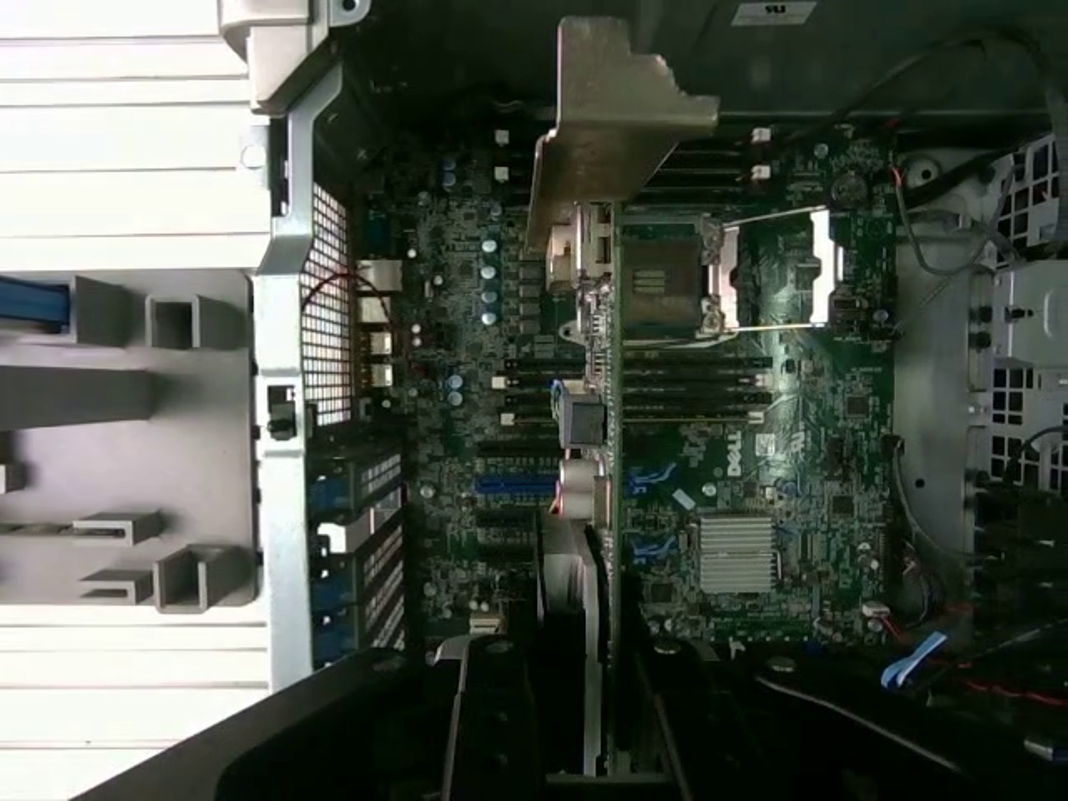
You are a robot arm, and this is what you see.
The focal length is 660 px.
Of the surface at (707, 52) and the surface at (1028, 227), the surface at (707, 52) is higher.
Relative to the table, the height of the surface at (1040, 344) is nine centimetres.
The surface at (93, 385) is six centimetres above the table.
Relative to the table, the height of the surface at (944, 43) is ten centimetres.
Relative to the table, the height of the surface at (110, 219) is zero centimetres.
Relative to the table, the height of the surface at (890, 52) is nine centimetres.
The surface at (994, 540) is seven centimetres above the table.
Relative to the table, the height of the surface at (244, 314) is zero centimetres.
